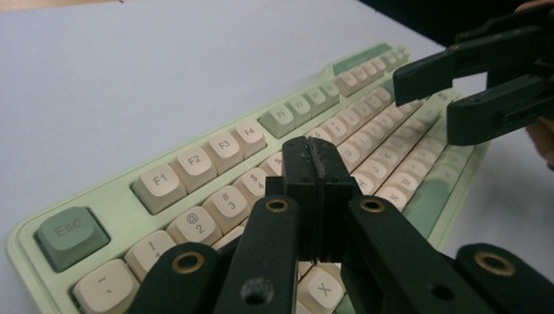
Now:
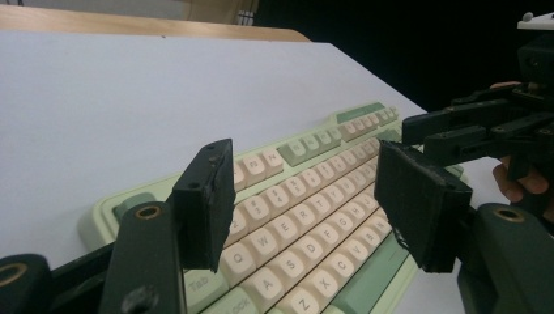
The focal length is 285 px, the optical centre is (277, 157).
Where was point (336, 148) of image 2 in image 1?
[334, 107]
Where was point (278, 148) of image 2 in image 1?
[259, 118]
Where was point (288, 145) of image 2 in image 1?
[270, 113]
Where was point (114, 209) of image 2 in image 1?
[35, 234]
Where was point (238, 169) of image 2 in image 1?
[204, 154]
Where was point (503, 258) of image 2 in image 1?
on the gripper
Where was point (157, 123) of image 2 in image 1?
[115, 107]
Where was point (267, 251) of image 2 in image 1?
hidden
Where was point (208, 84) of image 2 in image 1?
[177, 50]
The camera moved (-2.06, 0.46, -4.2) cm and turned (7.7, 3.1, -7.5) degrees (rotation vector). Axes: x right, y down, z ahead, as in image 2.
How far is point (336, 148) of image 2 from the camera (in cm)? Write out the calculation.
Match in image 1: (334, 107)
Lens distortion: small
With the camera's turn undone = (334, 107) rotated by (-7.7, -3.1, 7.5) degrees = (321, 153)
Shift in x = 321 − 336 = -15 px
Pixels from centre = 321 − 277 = 44 px
Depth = (focal length × move right − pixels from centre × move ahead) / shift = (285 × (-2.06) − 44 × (-4.2)) / (-15) = (-587.1 − (-184.8)) / (-15) = -402.3 / (-15) = 26.8 cm
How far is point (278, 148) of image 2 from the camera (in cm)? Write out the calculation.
Match in image 1: (259, 118)
Lens distortion: small
With the camera's turn undone = (259, 118) rotated by (-7.7, -3.1, 7.5) degrees = (246, 153)
Shift in x = 246 − 278 = -32 px
Pixels from centre = 246 − 277 = -31 px
Depth = (focal length × move right − pixels from centre × move ahead) / shift = (285 × (-2.06) − (-31) × (-4.2)) / (-32) = (-587.1 − 130.2) / (-32) = -717.3 / (-32) = 22.4 cm
